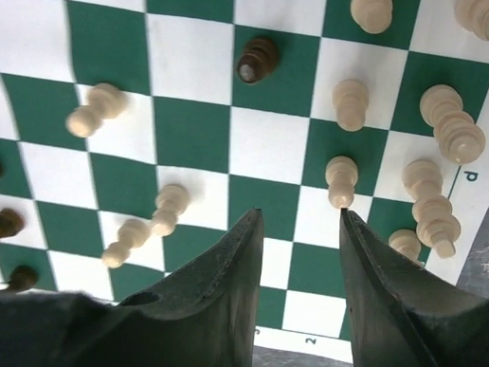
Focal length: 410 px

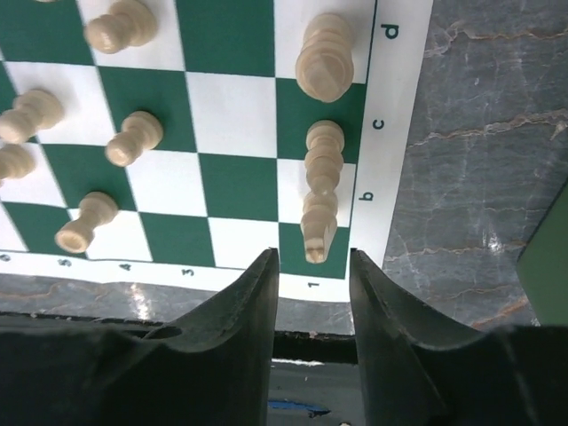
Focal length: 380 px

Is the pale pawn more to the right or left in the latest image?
Left
